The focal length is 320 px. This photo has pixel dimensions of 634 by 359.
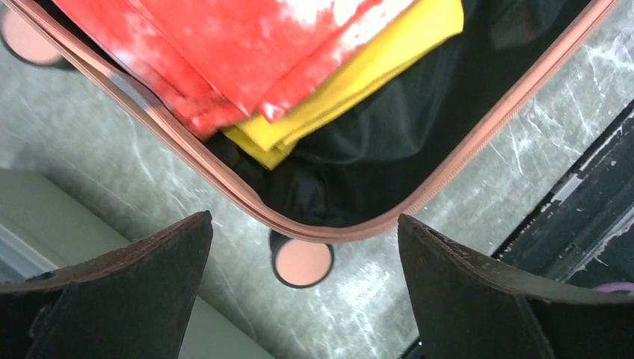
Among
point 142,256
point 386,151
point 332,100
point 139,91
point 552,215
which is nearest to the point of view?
point 142,256

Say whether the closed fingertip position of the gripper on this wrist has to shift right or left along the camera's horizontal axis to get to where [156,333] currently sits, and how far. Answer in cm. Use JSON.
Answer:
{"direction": "left", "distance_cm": 4.3}

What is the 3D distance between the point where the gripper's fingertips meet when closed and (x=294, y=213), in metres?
0.083

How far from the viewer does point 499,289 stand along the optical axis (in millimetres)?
68

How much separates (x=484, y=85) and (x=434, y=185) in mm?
88

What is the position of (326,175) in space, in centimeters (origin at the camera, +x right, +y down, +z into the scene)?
(0.9, -0.5, 27.6)

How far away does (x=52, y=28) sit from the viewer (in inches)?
8.14

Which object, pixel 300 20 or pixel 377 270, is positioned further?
pixel 377 270

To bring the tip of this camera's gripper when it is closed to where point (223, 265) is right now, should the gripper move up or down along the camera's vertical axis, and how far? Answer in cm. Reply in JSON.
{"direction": "down", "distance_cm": 6.9}

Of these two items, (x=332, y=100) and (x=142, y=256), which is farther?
(x=332, y=100)

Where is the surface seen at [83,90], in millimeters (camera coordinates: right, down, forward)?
(-231, -91, 317)

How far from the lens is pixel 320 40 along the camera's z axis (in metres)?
0.212

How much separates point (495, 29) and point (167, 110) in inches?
10.02

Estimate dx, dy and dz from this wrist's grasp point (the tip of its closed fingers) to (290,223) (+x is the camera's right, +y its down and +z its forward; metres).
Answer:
(-0.010, 0.009, 0.059)

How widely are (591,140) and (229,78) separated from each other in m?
0.335

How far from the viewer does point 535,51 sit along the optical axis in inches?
8.45

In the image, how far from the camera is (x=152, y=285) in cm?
9.7

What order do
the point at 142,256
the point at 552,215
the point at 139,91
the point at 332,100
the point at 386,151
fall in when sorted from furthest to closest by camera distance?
1. the point at 552,215
2. the point at 386,151
3. the point at 332,100
4. the point at 139,91
5. the point at 142,256

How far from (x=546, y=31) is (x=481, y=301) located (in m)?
0.236

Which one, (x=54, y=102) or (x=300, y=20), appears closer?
(x=300, y=20)

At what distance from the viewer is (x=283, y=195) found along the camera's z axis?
23.8 cm

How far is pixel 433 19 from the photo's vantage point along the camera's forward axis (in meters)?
0.243

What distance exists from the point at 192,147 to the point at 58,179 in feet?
0.727

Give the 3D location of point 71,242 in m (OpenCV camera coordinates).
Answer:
(-0.198, 0.050, 0.259)

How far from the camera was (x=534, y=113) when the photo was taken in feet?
1.000

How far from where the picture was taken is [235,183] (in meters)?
0.208

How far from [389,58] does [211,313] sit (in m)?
0.281
